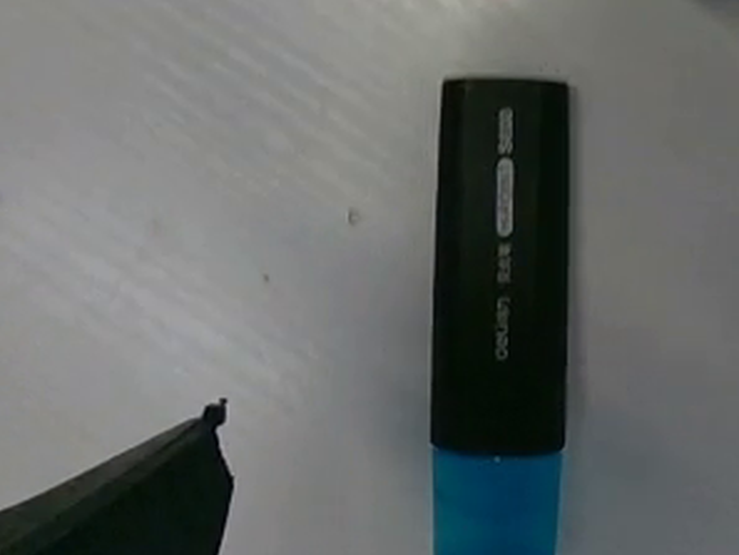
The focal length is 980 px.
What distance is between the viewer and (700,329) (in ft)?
0.63

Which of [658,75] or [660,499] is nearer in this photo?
[658,75]

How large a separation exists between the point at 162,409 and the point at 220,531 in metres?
0.07

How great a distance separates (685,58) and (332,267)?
81mm

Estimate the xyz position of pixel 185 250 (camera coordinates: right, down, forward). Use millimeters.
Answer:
(-37, -5, 208)

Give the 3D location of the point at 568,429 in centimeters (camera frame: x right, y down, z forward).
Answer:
(4.2, 3.2, 20.2)

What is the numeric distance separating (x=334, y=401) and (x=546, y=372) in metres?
0.05

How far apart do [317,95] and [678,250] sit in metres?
0.08

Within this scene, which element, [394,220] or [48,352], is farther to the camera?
[48,352]

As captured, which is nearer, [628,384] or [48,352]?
[628,384]

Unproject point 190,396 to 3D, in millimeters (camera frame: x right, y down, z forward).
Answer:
(-37, 26, 216)

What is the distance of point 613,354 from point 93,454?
0.377 feet

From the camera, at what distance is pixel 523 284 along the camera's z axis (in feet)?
0.60

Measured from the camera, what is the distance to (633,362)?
196 mm

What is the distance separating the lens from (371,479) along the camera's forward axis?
0.21 metres

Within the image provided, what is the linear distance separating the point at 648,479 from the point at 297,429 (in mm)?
76

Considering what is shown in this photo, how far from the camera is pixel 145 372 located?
21.6 cm

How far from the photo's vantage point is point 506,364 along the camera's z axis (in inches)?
7.33

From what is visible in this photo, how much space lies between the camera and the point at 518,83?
17.7 centimetres

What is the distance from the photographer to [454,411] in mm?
192

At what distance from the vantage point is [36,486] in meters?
0.23
